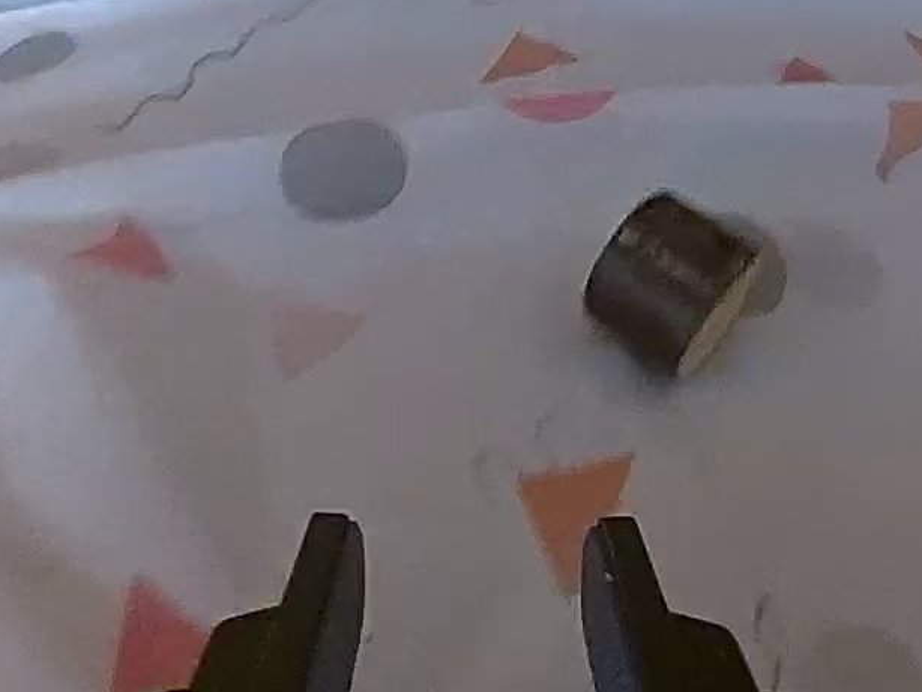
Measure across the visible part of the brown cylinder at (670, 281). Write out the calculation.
Actual span ~ 3.4 cm
Endpoints: (628, 351), (711, 216)
Apparent span = sqrt((711 - 628)**2 + (351 - 216)**2) = 158 px
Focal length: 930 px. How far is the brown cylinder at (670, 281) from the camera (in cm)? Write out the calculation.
Distance = focal length * actual span / apparent span = 930 * 3.4 / 158 = 20.0 cm
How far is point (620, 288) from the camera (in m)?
0.192
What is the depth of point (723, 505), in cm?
18.0
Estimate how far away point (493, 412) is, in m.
0.193
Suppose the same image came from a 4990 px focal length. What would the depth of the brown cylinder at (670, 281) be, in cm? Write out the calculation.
Distance = focal length * actual span / apparent span = 4990 * 3.4 / 158 = 107.4 cm
